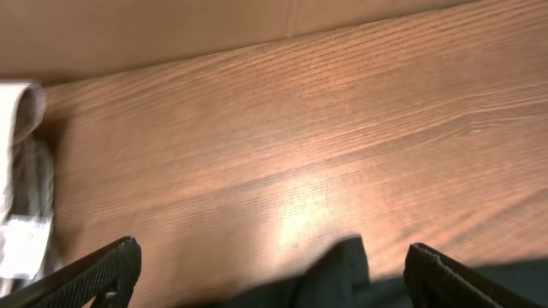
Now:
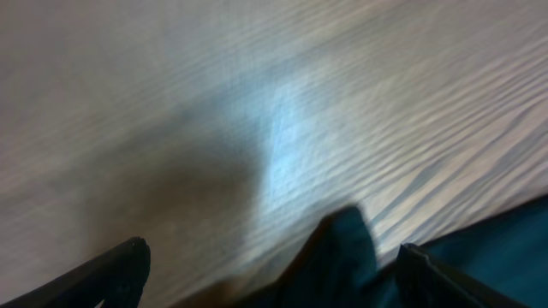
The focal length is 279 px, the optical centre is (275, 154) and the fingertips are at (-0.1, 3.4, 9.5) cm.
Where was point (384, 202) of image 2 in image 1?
[378, 245]
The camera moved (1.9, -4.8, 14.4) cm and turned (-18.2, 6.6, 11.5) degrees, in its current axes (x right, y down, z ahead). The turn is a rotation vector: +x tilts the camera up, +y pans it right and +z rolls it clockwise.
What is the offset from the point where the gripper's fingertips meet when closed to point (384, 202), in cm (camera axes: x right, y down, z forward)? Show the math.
Match in image 1: (378, 245)
Lens distortion: small
Without the rotation = (378, 245) rotated by (18.2, -6.6, -11.5) degrees = (346, 135)
Parallax in y = 135 - 202 = -67 px
Pixels from centre = 135 - 154 = -19 px
Depth = (focal length · move down - pixels from centre · move ahead) / parallax = (279 · (-4.8) - (-19) · 14.4) / (-67) = (-1339.2 - (-273.6)) / (-67) = -1065.6 / (-67) = 15.9 cm
Right of the camera = (x - centre x) · depth / focal length = (384 - 275) · 15.9 / 279 = 6.2 cm
Down from the camera = (y - centre y) · depth / focal length = (202 - 154) · 15.9 / 279 = 2.7 cm
From the fingertips = (right, down, depth) - fingertips = (6.2, 2.7, 15.9) - (-0.1, 3.4, 9.5) = (6.3, -0.7, 6.4) cm
Between the fingers? no
